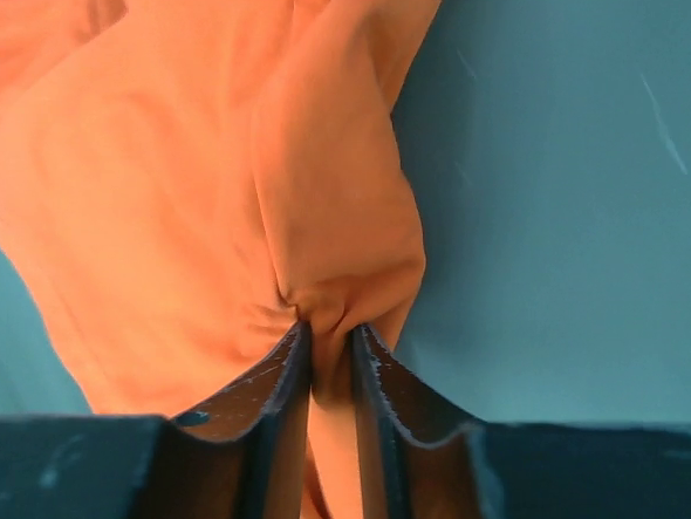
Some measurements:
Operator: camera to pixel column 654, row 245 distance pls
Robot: The depth is 4.5 inches.
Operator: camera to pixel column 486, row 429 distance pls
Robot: The depth is 1.3 inches.
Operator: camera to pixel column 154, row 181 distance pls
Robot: The depth is 6.3 inches.
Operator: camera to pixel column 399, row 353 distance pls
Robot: The depth is 6.0 inches.
